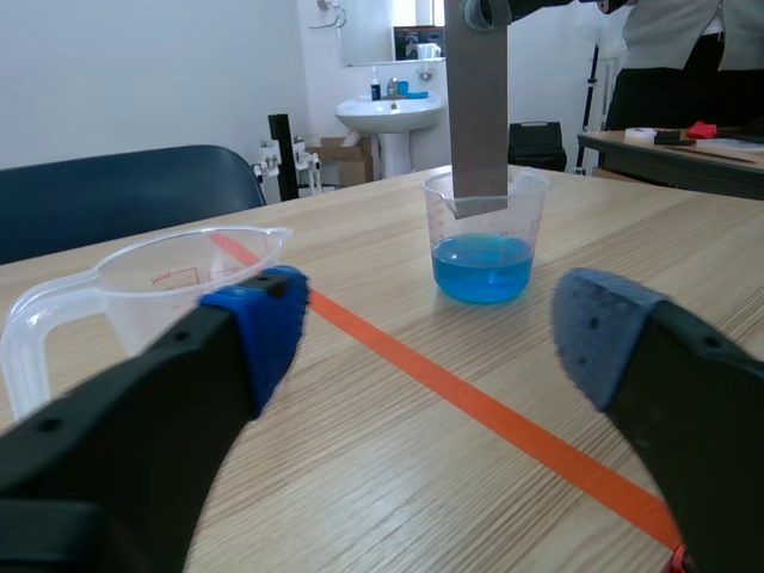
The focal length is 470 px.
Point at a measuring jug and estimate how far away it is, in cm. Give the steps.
Position in the image: (481, 235)
Edge pixels: (430, 241), (537, 233)
Size in the image = √((537 - 430)² + (241 - 233)²) = 107 px
Real size ≈ 7.9 cm
Depth = focal length · real size / size in the image = 470 · 7.9 / 107 = 34.7 cm
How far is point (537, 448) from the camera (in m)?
0.223
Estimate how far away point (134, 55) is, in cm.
203.3
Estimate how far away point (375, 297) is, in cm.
38.1
